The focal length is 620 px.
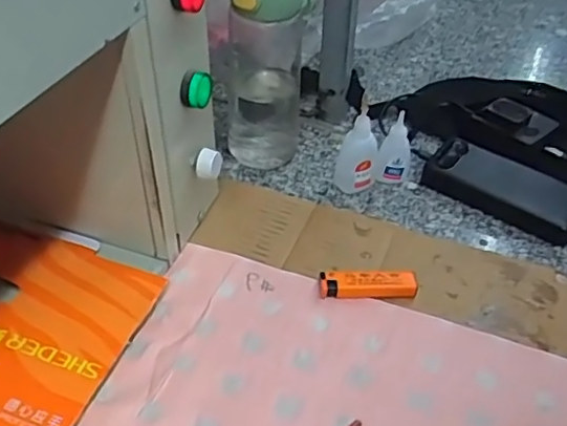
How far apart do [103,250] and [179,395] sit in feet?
0.498

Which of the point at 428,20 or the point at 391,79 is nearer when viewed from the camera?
the point at 391,79

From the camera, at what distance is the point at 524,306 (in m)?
0.514

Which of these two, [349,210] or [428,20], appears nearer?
[349,210]

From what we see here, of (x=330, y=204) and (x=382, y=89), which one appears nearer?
(x=330, y=204)

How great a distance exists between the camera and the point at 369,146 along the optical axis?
2.008 ft

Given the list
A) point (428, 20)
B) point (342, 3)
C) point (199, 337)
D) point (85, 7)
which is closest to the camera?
point (85, 7)

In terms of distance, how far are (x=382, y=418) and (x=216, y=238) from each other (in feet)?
0.729

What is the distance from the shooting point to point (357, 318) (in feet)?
1.659

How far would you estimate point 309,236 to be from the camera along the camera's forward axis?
575mm

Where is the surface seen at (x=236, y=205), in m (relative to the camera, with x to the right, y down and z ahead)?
(-0.046, -0.008, 0.608)

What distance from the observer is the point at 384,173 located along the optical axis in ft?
2.101

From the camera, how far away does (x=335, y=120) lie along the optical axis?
0.739 meters

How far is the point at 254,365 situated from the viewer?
473 mm

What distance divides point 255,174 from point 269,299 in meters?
0.180

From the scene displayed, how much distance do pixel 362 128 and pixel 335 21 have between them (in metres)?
0.113

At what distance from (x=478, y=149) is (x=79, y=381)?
0.445 meters

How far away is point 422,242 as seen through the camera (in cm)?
57.4

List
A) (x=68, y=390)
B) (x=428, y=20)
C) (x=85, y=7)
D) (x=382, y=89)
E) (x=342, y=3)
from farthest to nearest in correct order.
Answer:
(x=428, y=20) > (x=382, y=89) > (x=342, y=3) > (x=68, y=390) > (x=85, y=7)

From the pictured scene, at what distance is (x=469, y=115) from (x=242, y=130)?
0.251 metres

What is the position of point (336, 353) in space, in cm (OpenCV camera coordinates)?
(4.1, 10.8, 48.1)

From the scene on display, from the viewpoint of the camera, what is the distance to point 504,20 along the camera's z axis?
93.4 centimetres

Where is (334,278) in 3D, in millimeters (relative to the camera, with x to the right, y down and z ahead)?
(43, 55, 520)
